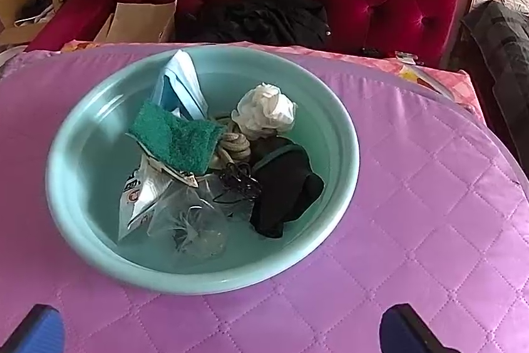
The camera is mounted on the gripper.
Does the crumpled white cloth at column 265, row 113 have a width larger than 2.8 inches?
no

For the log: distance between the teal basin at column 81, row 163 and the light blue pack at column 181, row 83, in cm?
12.4 centimetres

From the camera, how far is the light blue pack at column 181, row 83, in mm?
362 millimetres

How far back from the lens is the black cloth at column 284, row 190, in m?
0.323 metres

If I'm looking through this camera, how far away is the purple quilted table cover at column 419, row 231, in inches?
13.9 inches

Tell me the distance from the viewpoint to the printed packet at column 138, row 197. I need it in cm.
32.1 centimetres

